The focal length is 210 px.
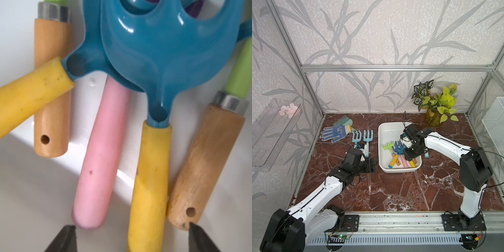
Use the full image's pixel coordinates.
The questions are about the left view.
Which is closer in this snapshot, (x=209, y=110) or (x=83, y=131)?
(x=209, y=110)

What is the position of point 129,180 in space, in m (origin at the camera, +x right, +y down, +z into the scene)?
(0.003, 0.038, 0.164)

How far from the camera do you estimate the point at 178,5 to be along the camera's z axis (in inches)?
3.99

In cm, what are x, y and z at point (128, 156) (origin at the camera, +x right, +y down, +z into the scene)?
(0.2, 2.1, 15.8)

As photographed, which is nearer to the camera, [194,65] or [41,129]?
[194,65]

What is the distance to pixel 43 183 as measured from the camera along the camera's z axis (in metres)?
0.168

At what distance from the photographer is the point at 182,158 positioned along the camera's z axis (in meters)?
0.152

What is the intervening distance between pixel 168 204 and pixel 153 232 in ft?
0.064

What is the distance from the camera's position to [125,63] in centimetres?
11.3

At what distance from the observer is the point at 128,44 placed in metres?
0.108

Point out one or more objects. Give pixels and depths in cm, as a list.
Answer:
- pink handle (99, 170): 13.8 cm
- yellow handle (148, 190): 13.1 cm
- wooden handle (204, 164): 13.0 cm

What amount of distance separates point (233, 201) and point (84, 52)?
0.392 feet

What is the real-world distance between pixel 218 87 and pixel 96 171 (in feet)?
0.304

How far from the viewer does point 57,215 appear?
0.166 metres

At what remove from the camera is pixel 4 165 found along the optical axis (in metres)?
0.166

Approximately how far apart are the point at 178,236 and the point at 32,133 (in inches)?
5.03

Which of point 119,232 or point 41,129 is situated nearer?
point 41,129

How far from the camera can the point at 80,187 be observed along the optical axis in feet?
0.478
